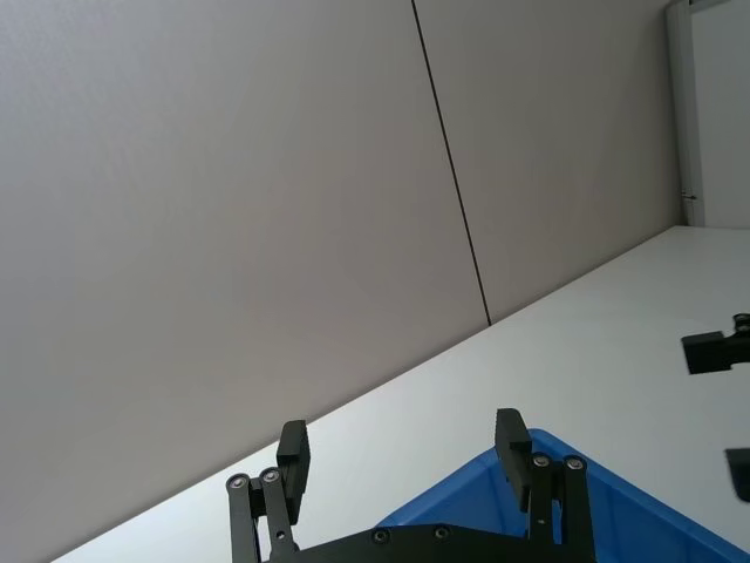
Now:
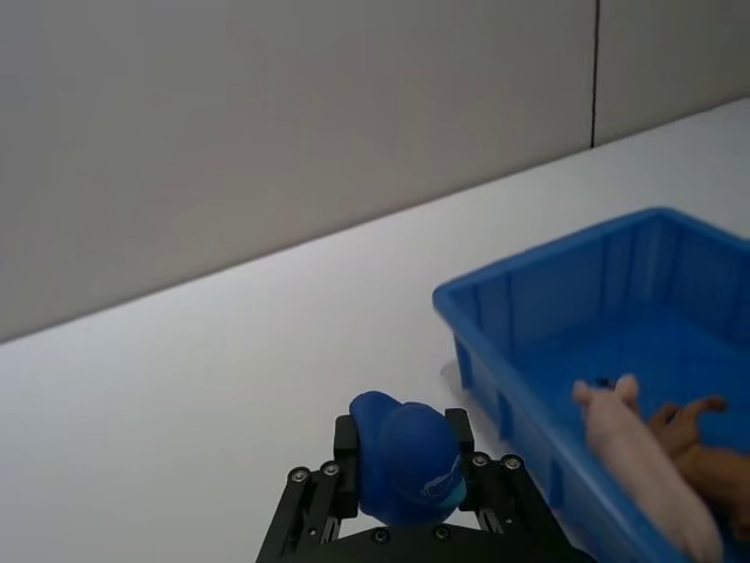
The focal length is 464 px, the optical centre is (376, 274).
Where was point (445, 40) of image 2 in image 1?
[337, 264]
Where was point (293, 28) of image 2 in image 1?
[194, 279]
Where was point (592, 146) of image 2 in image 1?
[489, 323]
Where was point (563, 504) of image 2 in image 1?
out of view
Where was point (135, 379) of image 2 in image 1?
out of view
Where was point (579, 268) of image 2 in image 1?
[469, 506]
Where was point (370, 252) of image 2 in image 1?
hidden
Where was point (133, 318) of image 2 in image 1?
out of view
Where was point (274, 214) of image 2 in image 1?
[190, 447]
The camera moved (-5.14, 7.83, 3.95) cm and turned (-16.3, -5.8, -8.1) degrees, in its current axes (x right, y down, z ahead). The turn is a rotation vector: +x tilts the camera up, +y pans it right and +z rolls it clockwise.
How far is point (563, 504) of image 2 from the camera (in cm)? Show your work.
In image 1: out of view, so can't triangulate
Depth ≈ 21.7 cm
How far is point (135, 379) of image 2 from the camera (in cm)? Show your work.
In image 1: out of view, so can't triangulate
Depth ≈ 37.0 cm
